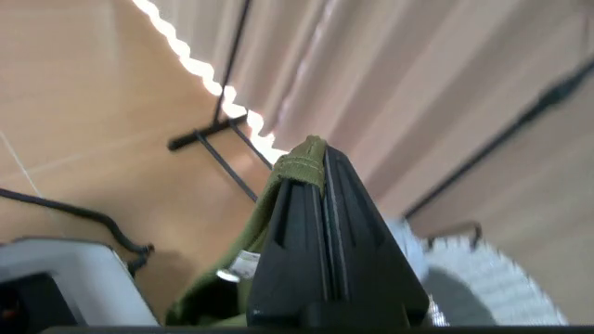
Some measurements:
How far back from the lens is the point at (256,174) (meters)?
1.178 m

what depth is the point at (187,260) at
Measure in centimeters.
90.2 cm

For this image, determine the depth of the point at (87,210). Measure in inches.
34.5 in

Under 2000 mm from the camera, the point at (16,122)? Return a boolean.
true

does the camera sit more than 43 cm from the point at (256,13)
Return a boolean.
true

